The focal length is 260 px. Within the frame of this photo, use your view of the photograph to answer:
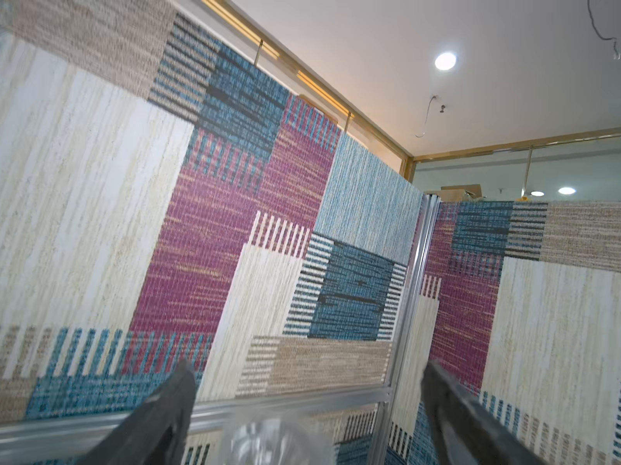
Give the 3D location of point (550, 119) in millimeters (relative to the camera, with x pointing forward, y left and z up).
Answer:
(1883, -1736, 765)

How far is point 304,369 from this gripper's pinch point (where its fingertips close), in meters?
0.55

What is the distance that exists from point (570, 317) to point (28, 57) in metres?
0.95

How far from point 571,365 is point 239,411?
64.1 cm

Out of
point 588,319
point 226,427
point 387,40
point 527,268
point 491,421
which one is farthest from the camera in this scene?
point 387,40

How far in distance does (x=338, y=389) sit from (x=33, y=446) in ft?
1.78

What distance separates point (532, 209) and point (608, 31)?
1354 mm

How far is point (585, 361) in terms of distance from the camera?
0.51m

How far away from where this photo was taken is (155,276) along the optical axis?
0.39m

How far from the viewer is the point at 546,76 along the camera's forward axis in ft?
5.07

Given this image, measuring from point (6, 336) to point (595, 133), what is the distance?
3.00 m

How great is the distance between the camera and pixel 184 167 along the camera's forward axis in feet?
1.28

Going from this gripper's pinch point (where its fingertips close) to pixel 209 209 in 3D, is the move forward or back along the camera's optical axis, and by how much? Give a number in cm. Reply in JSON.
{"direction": "forward", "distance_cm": 32.6}

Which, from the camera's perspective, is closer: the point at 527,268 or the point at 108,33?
the point at 108,33

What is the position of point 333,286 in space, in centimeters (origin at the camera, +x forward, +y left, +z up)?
(61.4, -5.2, -11.7)

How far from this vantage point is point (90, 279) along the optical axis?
34.6 centimetres

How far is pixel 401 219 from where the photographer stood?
29.33 inches

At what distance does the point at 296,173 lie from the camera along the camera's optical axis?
508 millimetres

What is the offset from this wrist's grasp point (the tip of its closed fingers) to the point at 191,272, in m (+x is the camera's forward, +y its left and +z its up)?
(0.325, 0.191, -0.011)

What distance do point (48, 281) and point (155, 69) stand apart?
11.54 inches

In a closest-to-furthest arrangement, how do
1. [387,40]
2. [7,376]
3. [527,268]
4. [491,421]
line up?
[491,421], [7,376], [527,268], [387,40]

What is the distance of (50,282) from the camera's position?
323 millimetres

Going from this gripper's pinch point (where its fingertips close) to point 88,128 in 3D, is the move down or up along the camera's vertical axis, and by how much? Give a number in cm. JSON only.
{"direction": "up", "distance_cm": 17.2}

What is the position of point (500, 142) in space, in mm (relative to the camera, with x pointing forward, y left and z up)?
(2295, -1680, 749)

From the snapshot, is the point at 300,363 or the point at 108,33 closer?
the point at 108,33

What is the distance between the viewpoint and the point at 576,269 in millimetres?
543

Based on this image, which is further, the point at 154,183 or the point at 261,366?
the point at 261,366
